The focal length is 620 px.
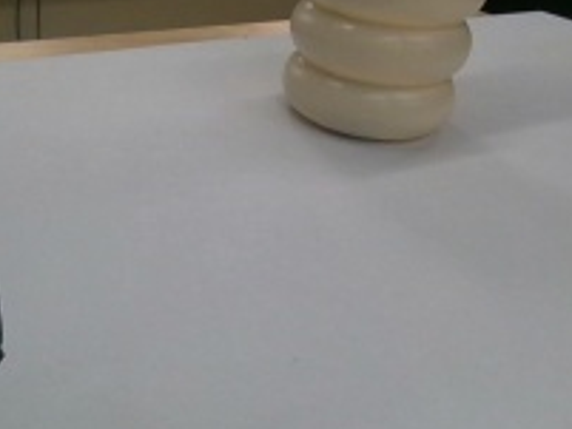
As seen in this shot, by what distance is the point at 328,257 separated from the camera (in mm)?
256

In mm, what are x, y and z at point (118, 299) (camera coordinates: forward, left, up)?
(215, 60, -30)

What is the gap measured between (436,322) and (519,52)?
400mm

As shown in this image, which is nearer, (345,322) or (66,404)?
(66,404)

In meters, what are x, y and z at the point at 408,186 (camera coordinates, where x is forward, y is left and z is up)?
(0.320, -0.061, 0.014)

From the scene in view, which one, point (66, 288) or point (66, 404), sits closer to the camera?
point (66, 404)

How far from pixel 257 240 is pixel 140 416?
0.334ft

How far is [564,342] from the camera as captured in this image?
0.230 meters

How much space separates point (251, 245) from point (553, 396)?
0.397ft

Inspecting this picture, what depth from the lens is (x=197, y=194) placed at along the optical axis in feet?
0.936

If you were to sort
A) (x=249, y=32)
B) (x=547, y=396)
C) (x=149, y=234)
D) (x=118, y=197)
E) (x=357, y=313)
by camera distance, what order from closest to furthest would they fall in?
(x=547, y=396)
(x=357, y=313)
(x=149, y=234)
(x=118, y=197)
(x=249, y=32)

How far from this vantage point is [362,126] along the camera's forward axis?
34.8 centimetres

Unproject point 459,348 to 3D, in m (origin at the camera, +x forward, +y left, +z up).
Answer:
(0.220, -0.060, -0.047)

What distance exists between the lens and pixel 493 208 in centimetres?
30.9

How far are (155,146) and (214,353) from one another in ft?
0.502

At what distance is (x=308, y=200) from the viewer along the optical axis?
29.4 cm

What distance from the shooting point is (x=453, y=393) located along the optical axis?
0.659 ft

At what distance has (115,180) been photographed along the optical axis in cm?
28.5

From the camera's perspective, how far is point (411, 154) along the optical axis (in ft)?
1.151

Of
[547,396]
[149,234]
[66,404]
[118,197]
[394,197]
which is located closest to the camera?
[66,404]

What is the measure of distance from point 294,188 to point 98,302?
120mm

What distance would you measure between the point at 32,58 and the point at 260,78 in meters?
0.157
